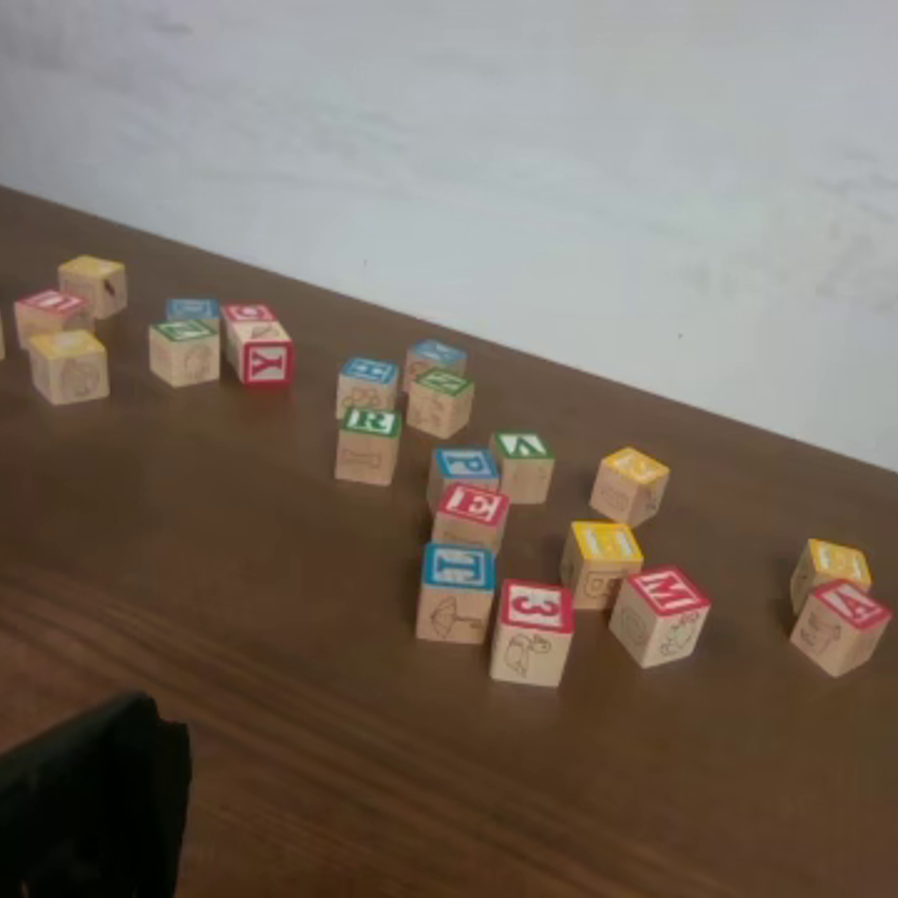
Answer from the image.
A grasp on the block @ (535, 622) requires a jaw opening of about 3.0 centimetres.
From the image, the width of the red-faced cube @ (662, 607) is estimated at 3.9 centimetres.
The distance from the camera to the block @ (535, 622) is 33.0 centimetres.
